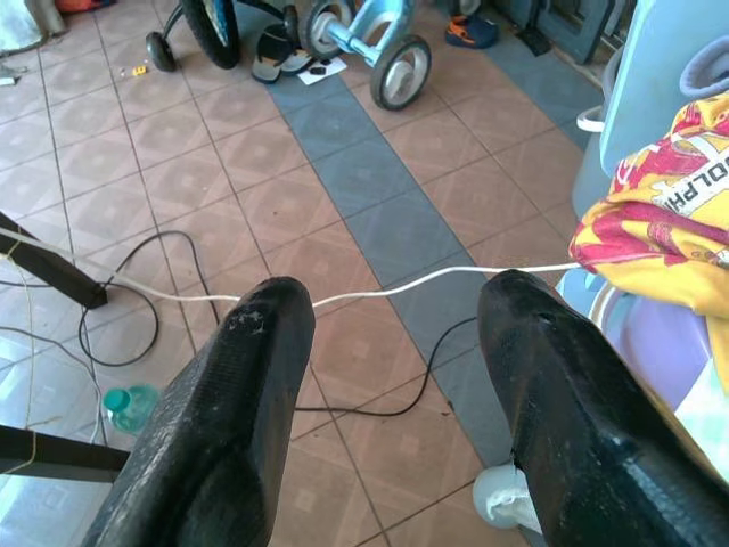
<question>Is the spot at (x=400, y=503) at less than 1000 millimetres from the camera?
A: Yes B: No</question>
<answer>A</answer>
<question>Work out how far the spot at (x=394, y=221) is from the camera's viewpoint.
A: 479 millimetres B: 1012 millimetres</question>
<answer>B</answer>
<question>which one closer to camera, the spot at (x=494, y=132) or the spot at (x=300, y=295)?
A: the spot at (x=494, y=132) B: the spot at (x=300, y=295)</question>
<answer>B</answer>
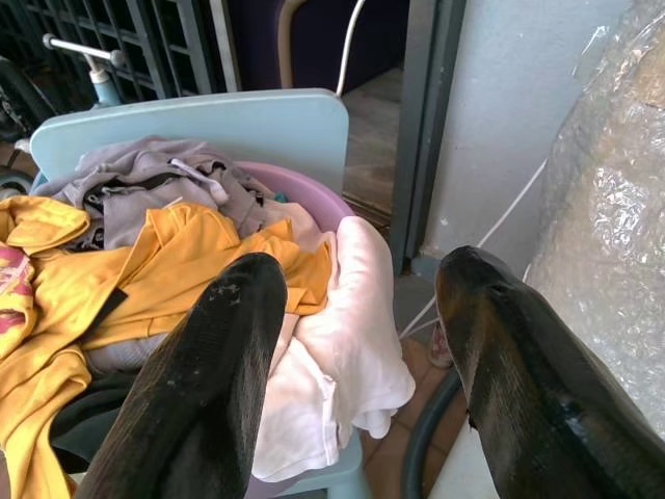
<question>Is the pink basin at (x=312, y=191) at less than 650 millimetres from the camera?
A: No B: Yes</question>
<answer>B</answer>
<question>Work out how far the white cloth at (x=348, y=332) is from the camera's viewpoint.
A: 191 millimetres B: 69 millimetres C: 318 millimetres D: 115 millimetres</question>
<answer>C</answer>
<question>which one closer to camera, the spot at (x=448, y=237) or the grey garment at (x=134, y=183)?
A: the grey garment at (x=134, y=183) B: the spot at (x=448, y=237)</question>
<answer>A</answer>
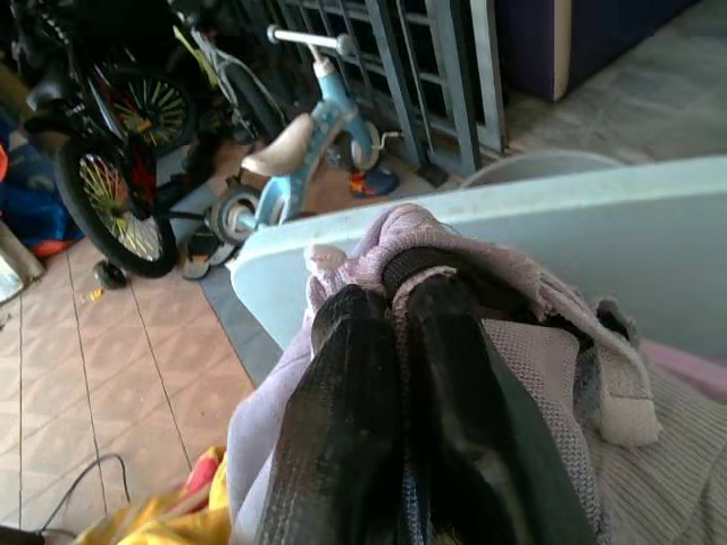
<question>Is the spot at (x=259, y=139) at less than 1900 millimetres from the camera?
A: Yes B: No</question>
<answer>A</answer>
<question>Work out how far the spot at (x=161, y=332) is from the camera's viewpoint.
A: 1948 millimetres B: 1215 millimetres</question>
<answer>B</answer>
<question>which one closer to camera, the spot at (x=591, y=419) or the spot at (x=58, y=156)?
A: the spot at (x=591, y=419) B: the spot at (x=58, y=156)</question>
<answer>A</answer>
